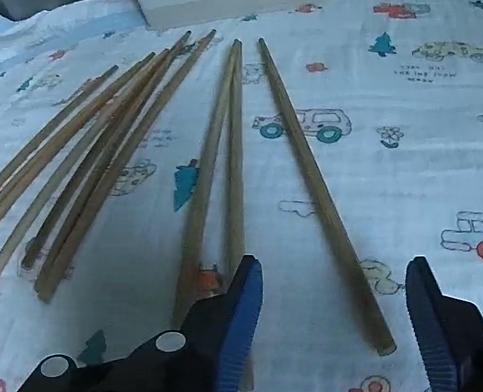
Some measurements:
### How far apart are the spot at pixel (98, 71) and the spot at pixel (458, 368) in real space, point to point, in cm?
36.7 centimeters.

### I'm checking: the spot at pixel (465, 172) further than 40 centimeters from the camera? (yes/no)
No.

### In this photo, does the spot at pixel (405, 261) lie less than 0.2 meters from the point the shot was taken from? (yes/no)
Yes.

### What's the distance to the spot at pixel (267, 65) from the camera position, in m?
0.260 meters.

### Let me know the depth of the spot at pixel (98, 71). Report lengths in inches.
13.8 inches.

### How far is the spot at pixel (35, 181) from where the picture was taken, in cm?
26.4 centimeters.

